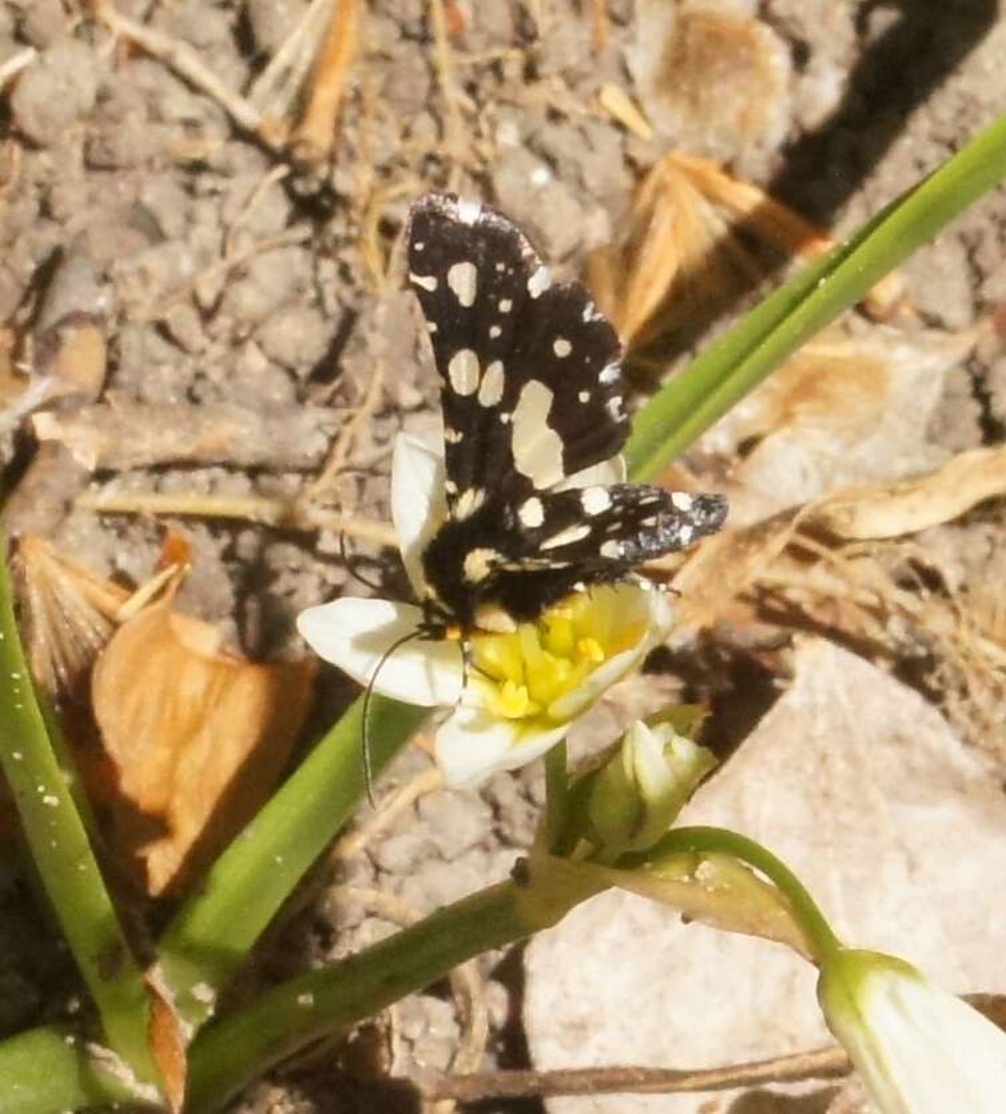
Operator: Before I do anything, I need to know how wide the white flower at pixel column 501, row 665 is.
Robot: 1.6 centimeters
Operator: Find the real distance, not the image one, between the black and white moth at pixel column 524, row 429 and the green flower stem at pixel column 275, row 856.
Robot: 2.6 centimeters
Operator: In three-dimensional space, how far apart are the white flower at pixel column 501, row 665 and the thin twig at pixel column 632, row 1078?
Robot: 2.3 centimeters
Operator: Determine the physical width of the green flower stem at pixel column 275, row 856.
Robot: 0.4 centimeters
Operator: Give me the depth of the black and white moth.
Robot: 12.2 centimeters
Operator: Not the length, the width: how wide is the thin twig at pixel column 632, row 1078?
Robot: 0.1 centimeters
